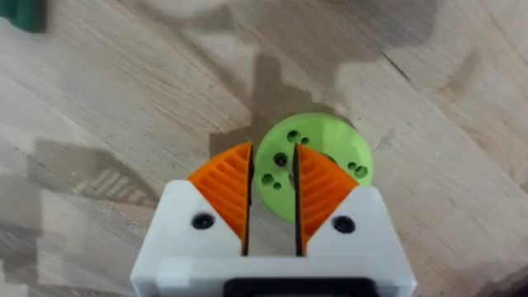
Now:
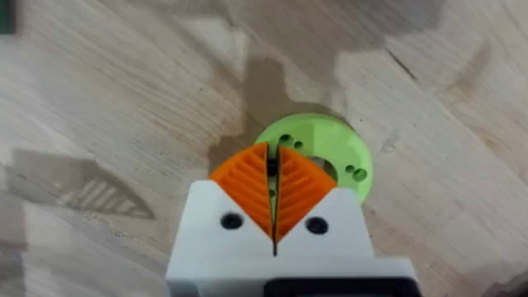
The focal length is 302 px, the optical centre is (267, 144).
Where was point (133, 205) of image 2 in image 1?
[143, 194]
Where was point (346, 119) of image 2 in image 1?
[348, 118]
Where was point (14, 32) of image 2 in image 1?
[43, 31]
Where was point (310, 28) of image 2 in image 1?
[312, 32]
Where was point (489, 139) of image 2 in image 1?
[480, 139]
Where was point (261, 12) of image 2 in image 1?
[267, 17]
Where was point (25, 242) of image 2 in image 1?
[41, 228]
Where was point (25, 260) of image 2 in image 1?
[40, 246]
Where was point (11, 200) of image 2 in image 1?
[30, 187]
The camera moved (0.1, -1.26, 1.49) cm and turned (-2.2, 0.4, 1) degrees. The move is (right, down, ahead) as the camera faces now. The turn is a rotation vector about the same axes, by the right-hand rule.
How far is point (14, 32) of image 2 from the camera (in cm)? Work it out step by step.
Same point in image 1: (43, 31)
Lens distortion: small
Corrected for the turn = (43, 31) rotated by (2.2, -0.4, -1) degrees = (34, 21)
Disparity in x = 34 - 14 = 20 px
Pixels from centre = 34 - 267 = -233 px
Depth = (focal length · move right - pixels from centre · move ahead) / disparity = (302 · 0.1 - (-233) · 1.49) / 20 = (30.2 - (-347.17)) / 20 = 377.37 / 20 = 18.9 cm
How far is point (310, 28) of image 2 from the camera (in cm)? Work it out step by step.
Same point in image 1: (312, 32)
Lens distortion: small
Corrected for the turn = (312, 32) rotated by (2.2, -0.4, -1) degrees = (308, 18)
Disparity in y = 18 - 28 = -10 px
Pixels from centre = 18 - 144 = -126 px
Depth = (focal length · move down - pixels from centre · move ahead) / disparity = (302 · (-1.26) - (-126) · 1.49) / (-10) = (-380.52 - (-187.74)) / (-10) = -192.78 / (-10) = 19.3 cm
